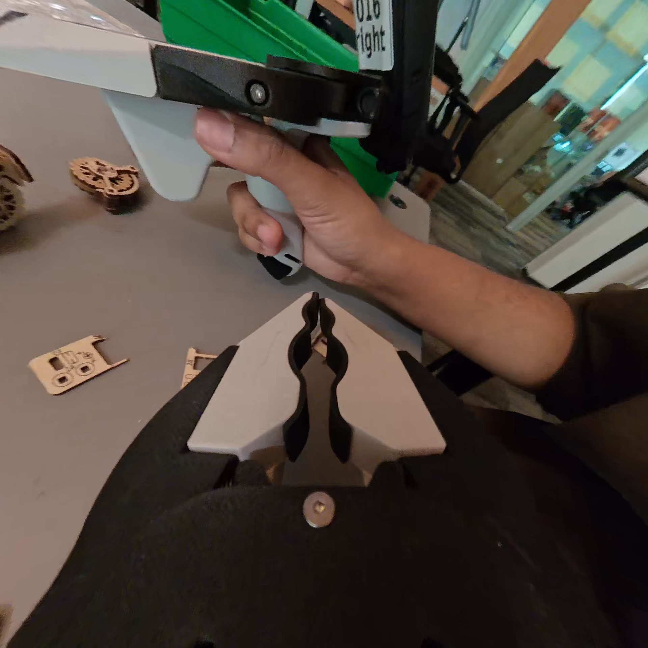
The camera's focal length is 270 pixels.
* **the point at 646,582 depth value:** 13.0 cm
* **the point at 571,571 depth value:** 14.7 cm
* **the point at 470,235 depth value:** 270.7 cm
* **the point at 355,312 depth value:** 25.3 cm
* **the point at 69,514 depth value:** 10.9 cm
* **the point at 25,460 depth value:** 11.2 cm
